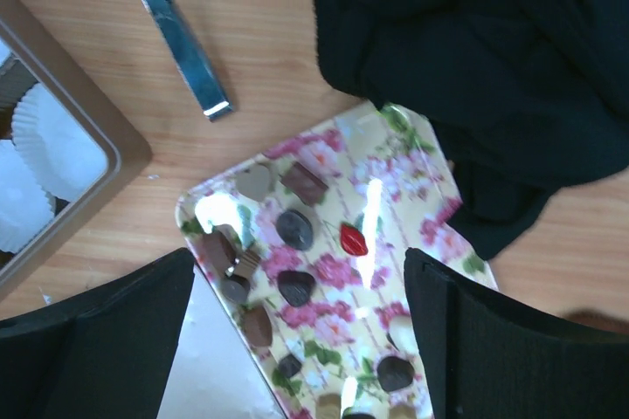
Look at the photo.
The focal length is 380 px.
Question: Does reaching the paper cup at <1, 207> mean moving the hand left or right?
Answer: Left

Question: Left or right: where is the flower-print tray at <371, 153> relative to the jaws?
Answer: Right

Question: I want to know the distance between the gripper fingertips and the round chocolate at <293, 227>.
Answer: 14.9 cm

